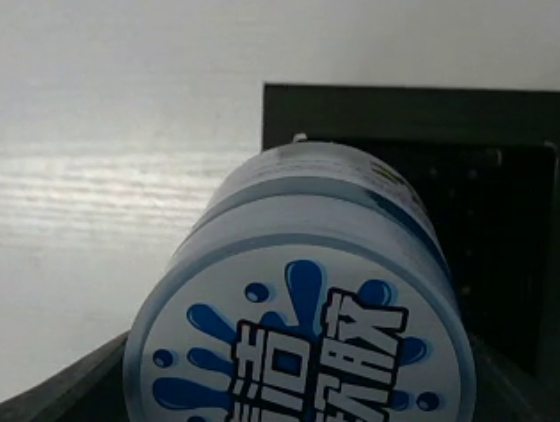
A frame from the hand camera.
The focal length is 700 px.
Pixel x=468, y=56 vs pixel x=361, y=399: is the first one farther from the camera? Yep
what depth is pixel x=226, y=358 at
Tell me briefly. Maybe 117 millimetres.
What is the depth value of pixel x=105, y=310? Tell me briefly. Roughly 361 millimetres from the viewpoint.
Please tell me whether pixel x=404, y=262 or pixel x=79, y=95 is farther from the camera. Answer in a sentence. I think pixel x=79, y=95.
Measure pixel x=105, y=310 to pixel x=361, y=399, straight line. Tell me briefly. Looks like 268 millimetres.
